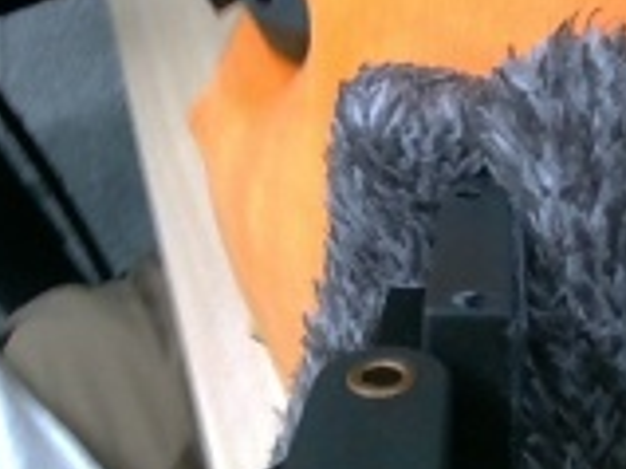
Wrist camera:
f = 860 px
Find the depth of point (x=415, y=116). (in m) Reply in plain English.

The distance from the camera to point (x=415, y=116) is 0.093 m.

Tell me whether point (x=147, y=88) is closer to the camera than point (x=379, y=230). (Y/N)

N.

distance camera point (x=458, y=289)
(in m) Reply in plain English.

The depth of point (x=458, y=289) is 0.075 m.

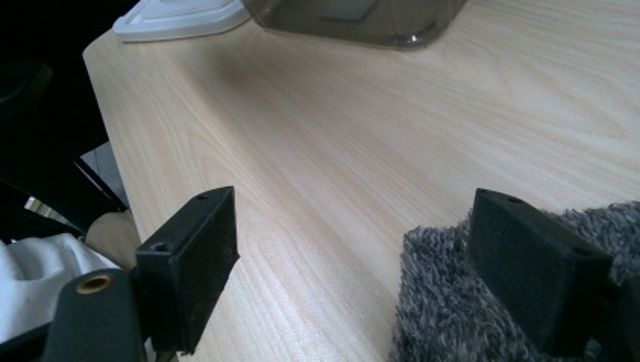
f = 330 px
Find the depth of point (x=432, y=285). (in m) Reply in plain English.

The distance from the camera to point (x=432, y=285) is 0.133 m.

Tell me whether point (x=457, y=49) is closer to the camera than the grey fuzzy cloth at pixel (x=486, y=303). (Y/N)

N.

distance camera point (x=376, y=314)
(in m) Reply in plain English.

The depth of point (x=376, y=314) is 0.150 m.

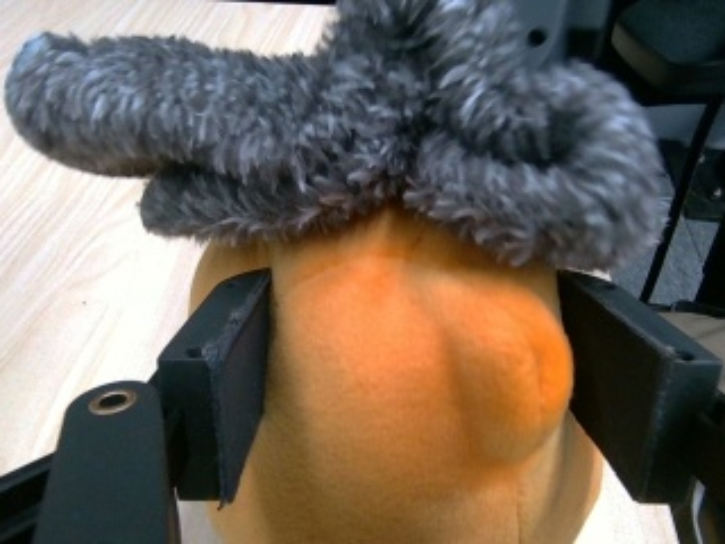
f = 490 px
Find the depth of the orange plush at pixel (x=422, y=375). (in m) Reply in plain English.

The distance from the camera to the orange plush at pixel (x=422, y=375) is 0.074 m.

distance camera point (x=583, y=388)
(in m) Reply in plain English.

The depth of point (x=583, y=388) is 0.085 m.

